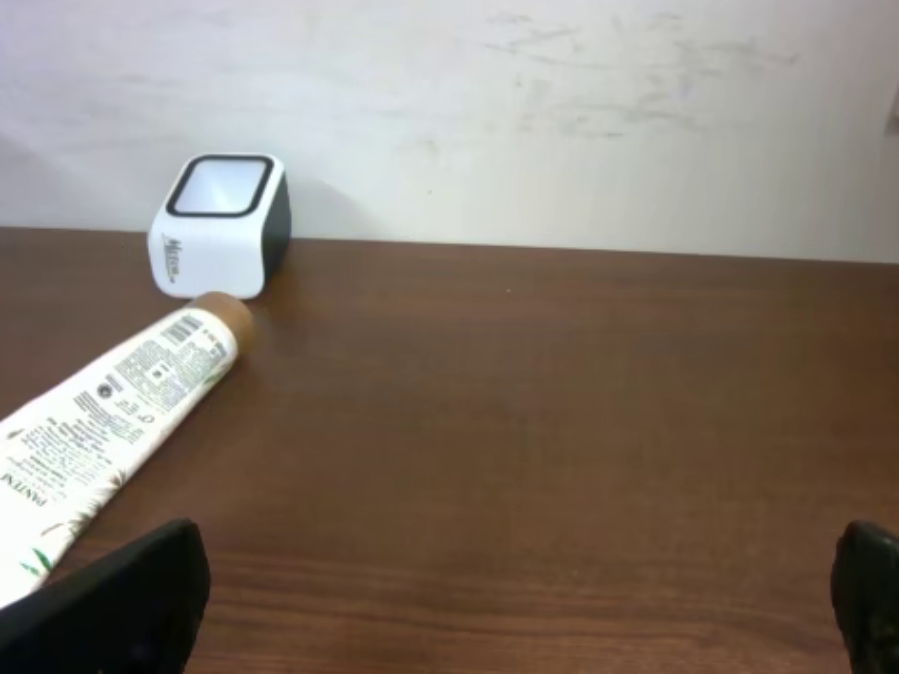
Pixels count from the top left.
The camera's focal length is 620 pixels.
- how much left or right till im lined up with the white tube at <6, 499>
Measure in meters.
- 0.225m to the left.
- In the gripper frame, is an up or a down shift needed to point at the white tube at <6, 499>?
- Move down.
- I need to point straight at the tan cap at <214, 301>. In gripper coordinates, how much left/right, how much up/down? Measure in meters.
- Move 0.196m to the left and 0.080m down.
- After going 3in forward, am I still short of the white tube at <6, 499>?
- yes
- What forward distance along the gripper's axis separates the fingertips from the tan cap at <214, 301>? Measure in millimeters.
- It's 301mm.
